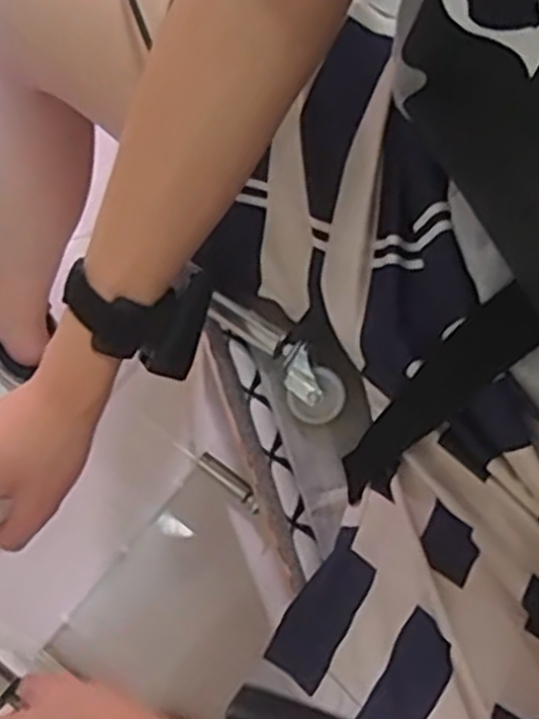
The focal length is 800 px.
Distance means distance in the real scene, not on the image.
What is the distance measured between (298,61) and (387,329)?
0.160 meters

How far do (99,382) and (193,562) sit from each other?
32.60 inches

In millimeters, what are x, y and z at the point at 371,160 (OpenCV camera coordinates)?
(61, -119, 484)

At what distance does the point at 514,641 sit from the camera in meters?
0.391

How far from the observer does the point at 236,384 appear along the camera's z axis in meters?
0.565

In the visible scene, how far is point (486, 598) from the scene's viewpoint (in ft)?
1.329

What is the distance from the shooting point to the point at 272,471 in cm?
53.2

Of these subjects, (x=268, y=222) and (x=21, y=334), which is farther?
(x=21, y=334)

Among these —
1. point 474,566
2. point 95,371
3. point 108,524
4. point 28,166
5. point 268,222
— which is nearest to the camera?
point 474,566

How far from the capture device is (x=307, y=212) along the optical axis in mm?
522

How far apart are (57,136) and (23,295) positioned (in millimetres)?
192

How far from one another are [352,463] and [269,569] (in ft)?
1.333

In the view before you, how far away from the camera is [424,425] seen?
441 millimetres

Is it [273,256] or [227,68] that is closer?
[227,68]

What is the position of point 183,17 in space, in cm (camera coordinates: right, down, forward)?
(-4.1, -16.1, 37.6)

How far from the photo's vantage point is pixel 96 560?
84.3cm

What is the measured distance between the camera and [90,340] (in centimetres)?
44.9

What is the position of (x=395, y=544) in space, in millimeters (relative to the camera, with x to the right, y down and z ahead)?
(69, 102, 447)

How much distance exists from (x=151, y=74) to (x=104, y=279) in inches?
4.29

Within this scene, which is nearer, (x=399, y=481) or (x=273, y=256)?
(x=399, y=481)

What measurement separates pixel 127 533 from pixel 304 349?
41.8 cm

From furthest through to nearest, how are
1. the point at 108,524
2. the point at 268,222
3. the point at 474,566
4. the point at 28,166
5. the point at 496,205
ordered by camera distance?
the point at 108,524 > the point at 28,166 > the point at 268,222 > the point at 474,566 > the point at 496,205

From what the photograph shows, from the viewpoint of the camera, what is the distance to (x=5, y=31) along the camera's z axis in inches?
25.43
